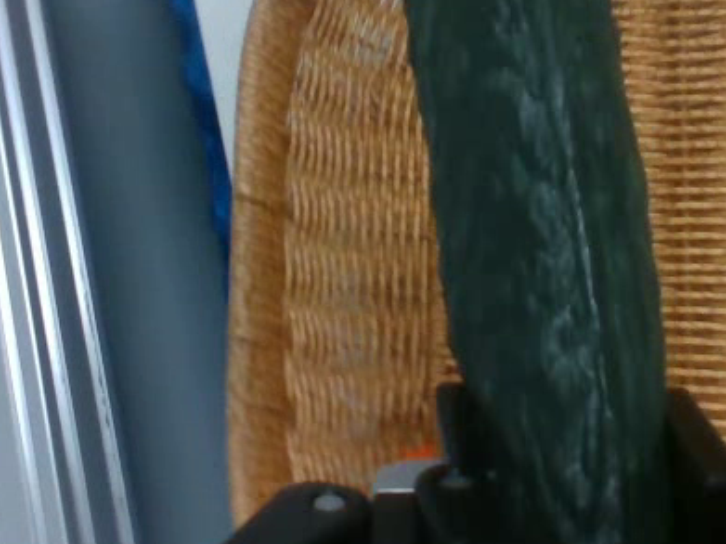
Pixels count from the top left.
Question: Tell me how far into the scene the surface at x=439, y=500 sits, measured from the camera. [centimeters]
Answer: 13.3

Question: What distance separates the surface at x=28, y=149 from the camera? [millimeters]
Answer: 597

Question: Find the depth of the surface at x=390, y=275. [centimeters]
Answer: 41.4

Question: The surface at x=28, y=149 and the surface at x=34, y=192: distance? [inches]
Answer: 0.9

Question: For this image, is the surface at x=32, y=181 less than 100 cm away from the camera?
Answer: Yep

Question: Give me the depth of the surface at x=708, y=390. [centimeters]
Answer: 36.6

